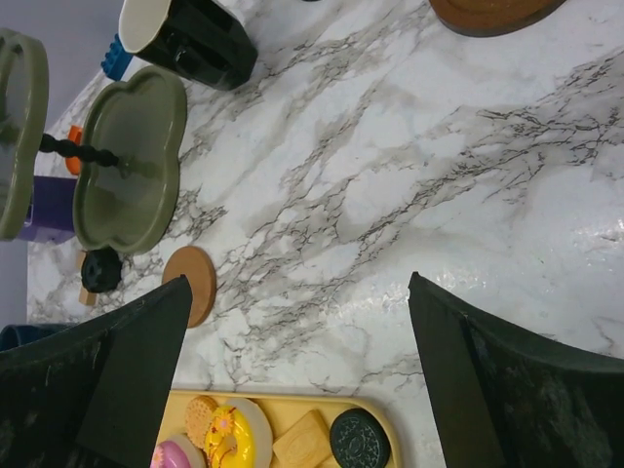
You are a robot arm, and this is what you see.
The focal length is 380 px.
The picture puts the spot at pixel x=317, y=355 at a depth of 32.0 cm.
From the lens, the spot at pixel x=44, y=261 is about 67.4 cm away.
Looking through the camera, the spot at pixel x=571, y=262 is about 22.4 cm away.
